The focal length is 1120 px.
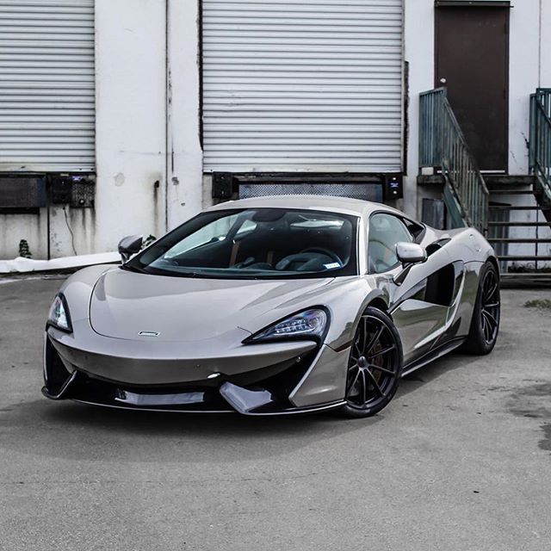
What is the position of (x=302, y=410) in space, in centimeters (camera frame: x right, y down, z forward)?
(14, 72, 596)

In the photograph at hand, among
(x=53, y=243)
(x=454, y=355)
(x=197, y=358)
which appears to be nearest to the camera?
(x=197, y=358)

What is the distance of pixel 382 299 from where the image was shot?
22.2 ft

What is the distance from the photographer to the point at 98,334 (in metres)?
6.07

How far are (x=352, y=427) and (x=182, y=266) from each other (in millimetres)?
1613

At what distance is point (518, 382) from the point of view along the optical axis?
25.2ft

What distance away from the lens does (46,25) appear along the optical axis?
16109 mm

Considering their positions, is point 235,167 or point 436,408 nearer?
point 436,408

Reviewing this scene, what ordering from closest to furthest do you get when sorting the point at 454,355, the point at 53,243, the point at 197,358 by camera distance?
the point at 197,358 → the point at 454,355 → the point at 53,243

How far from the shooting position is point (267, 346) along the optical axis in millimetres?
5855

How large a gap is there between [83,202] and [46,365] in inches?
391

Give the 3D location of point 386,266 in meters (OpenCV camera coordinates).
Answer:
(0.72, -0.06, 7.21)

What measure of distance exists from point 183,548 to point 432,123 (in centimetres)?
1253

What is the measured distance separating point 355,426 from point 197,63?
10.8 meters

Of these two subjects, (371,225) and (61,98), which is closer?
(371,225)

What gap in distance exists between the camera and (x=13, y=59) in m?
16.1

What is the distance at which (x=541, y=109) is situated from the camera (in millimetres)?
16266

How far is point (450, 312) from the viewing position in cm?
798

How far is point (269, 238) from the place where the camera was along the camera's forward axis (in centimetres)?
721

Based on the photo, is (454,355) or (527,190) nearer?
(454,355)

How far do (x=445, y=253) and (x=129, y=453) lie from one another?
338 cm

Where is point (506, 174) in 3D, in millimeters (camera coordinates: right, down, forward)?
(3450, -1510, 16703)

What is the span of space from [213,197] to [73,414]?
33.2 ft
